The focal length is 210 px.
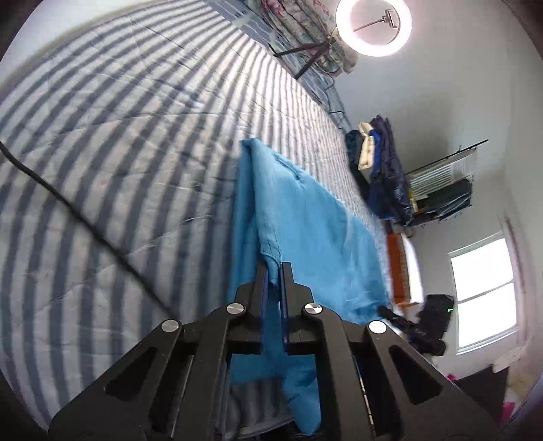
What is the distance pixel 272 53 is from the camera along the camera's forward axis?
0.52 metres

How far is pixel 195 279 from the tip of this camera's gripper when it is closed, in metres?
0.06

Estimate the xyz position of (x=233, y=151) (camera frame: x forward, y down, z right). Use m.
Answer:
(0.225, -0.071, -0.042)

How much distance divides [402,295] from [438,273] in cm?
170.6

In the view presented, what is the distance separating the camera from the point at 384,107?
1.62m

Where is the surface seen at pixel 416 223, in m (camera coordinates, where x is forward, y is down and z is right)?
(2.427, 0.121, 2.036)

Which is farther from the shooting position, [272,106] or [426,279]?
[426,279]

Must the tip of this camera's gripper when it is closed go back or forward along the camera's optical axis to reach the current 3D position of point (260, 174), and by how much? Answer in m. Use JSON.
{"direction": "forward", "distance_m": 0.044}

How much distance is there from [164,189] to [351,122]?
6.918 feet

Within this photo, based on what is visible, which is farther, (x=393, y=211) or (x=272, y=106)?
(x=393, y=211)

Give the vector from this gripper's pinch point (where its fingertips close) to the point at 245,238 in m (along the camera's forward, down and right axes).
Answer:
(0.033, -0.016, -0.020)

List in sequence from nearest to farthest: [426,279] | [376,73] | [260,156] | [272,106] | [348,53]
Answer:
1. [260,156]
2. [272,106]
3. [348,53]
4. [376,73]
5. [426,279]

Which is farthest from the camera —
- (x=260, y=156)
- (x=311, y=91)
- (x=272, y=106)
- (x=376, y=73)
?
(x=376, y=73)

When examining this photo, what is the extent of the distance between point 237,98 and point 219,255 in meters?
0.22

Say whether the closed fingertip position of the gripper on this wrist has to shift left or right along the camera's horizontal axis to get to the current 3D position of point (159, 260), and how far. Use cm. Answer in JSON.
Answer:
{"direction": "left", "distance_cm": 7.8}

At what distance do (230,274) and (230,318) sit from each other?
105 mm

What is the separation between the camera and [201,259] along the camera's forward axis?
15.7 centimetres

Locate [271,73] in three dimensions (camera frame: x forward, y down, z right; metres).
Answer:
(0.405, -0.328, 0.000)

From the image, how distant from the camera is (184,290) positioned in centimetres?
13.7

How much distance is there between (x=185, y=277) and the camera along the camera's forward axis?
0.463 ft

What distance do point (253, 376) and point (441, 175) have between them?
8.670ft

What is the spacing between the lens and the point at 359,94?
1.56 m

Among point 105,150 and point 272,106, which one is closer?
point 105,150

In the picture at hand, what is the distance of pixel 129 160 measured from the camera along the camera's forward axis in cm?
12.9

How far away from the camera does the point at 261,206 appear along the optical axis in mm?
152

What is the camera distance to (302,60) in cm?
84.3

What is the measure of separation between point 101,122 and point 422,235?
3.70 m
